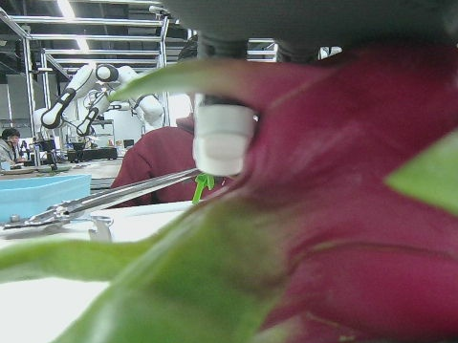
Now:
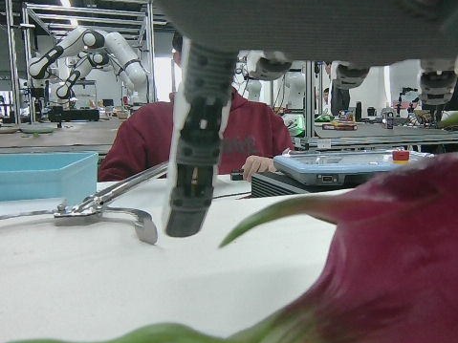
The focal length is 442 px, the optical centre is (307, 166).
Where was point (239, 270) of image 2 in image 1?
hidden
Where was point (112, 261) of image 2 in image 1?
hidden
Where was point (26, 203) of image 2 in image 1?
out of view
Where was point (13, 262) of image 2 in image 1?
out of view
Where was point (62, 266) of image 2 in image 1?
out of view
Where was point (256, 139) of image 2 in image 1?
hidden
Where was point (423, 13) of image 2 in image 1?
on the gripper
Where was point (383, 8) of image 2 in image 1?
on the gripper
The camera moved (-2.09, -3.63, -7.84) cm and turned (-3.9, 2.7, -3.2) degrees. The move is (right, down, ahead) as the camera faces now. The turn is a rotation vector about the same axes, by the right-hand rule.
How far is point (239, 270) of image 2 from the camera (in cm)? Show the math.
Same point in image 1: hidden, so can't triangulate
Depth by eye ≈ 31.4 cm
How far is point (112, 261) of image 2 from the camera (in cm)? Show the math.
Same point in image 1: hidden, so can't triangulate
Depth by eye ≈ 33.4 cm
